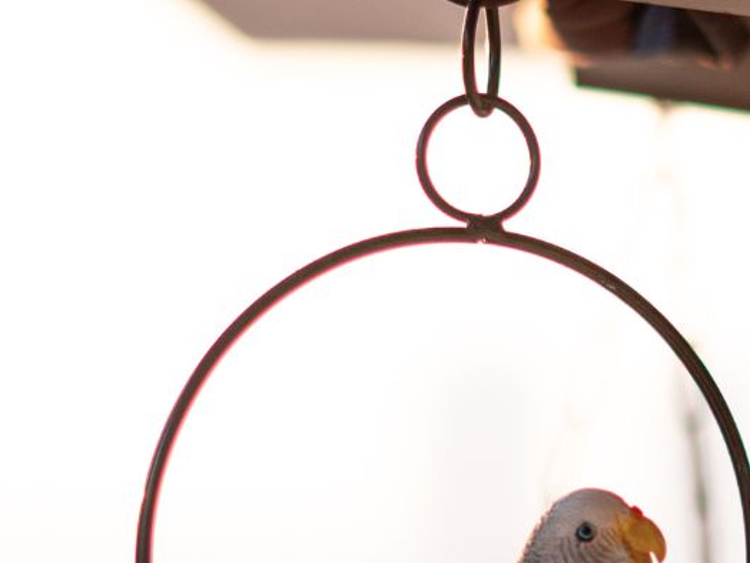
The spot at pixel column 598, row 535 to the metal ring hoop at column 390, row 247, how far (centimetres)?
9.4 cm
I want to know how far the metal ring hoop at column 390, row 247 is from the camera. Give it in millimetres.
701 mm
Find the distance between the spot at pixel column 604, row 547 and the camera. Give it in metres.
0.730 m
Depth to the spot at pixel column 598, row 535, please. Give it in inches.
28.8 in
